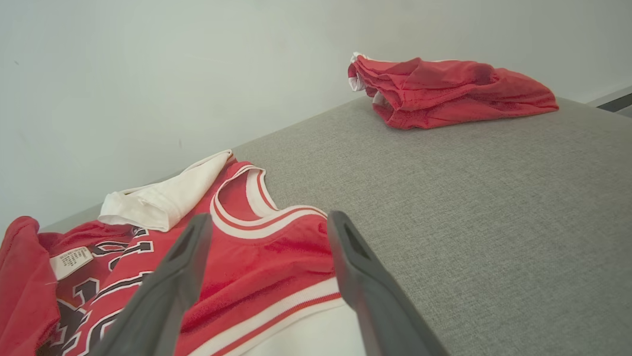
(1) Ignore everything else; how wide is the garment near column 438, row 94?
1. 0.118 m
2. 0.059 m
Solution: 2
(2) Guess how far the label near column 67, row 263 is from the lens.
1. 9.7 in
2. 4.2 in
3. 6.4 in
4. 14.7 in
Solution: 1
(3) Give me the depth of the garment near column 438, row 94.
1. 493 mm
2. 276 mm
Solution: 2
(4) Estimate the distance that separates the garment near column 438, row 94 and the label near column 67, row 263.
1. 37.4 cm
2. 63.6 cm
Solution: 1
